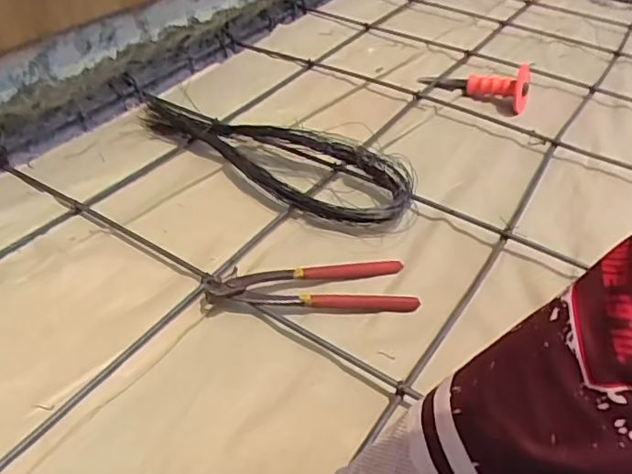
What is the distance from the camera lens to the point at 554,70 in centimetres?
107.4

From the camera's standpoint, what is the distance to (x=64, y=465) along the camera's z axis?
0.451 m

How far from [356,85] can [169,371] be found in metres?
0.638

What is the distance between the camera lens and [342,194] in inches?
29.88

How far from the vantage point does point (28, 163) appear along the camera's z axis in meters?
0.773

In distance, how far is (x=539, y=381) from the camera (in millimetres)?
265

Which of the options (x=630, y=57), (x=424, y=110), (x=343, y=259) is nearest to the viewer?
(x=343, y=259)

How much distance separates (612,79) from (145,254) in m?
0.901

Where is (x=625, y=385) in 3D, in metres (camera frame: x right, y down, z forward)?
(0.133, 0.064, 0.247)

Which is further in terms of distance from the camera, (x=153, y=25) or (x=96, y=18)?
(x=153, y=25)

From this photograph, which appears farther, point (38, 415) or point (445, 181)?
point (445, 181)

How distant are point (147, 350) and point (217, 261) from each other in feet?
0.453

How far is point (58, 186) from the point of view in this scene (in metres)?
0.748

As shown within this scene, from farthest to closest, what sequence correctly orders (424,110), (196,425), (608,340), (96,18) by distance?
(424,110) > (96,18) > (196,425) > (608,340)

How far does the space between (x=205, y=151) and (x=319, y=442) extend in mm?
483

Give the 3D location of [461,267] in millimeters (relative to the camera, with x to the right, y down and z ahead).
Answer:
(172, 36, 681)

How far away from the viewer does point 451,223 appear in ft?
2.361

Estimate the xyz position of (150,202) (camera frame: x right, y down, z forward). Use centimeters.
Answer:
(-21.4, -4.4, 74.4)

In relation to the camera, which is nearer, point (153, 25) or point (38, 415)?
point (38, 415)

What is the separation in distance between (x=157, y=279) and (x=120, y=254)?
0.057 metres

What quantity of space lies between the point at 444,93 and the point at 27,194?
66.6 cm

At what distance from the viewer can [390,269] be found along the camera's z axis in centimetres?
65.5

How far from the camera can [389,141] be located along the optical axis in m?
0.833
